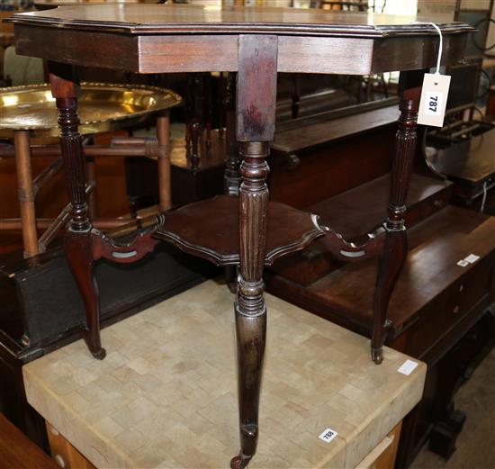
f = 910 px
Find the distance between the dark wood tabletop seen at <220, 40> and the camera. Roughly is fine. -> About 144 centimeters from the camera.
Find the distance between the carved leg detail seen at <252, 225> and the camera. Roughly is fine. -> About 154 centimeters from the camera.
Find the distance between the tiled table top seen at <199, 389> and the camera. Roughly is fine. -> About 193 centimeters from the camera.
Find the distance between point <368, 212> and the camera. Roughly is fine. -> About 260 centimeters from the camera.
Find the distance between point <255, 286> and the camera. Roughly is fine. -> About 158 centimeters from the camera.
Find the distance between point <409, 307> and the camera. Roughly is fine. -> About 221 centimeters from the camera.
